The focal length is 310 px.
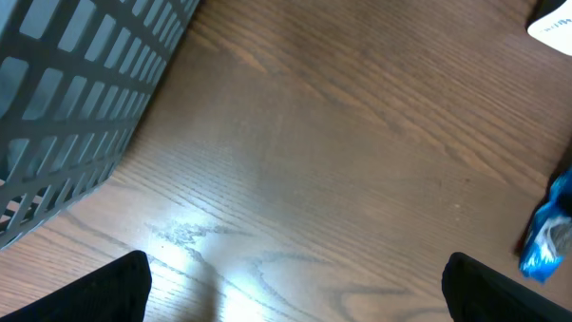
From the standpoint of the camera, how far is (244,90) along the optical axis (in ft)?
1.179

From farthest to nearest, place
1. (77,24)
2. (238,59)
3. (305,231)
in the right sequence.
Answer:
(305,231) > (238,59) > (77,24)

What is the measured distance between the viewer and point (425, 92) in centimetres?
37.9

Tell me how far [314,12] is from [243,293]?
0.348 m

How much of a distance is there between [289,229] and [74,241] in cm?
24.9

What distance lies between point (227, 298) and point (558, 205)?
1.449 feet

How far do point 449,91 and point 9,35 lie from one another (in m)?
0.410

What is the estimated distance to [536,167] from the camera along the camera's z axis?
0.403 meters

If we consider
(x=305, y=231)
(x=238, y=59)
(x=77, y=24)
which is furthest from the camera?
(x=305, y=231)

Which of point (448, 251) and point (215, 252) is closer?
point (215, 252)

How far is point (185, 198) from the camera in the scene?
0.366m

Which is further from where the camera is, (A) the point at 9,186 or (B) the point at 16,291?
(B) the point at 16,291

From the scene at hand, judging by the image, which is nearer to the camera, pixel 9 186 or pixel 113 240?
pixel 9 186

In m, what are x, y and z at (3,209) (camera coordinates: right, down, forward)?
(-0.143, 0.025, 0.159)

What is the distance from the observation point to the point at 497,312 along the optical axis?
70mm

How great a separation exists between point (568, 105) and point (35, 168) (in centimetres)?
56.9

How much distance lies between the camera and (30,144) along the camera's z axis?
0.504ft

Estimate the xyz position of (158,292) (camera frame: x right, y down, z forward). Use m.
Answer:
(-0.153, 0.158, 0.373)

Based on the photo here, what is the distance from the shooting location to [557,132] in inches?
15.78

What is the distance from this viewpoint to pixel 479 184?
1.304 feet

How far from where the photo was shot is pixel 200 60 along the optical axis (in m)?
0.352

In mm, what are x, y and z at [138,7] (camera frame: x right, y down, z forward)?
(-89, -92, 186)

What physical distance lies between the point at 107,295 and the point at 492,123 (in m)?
0.451
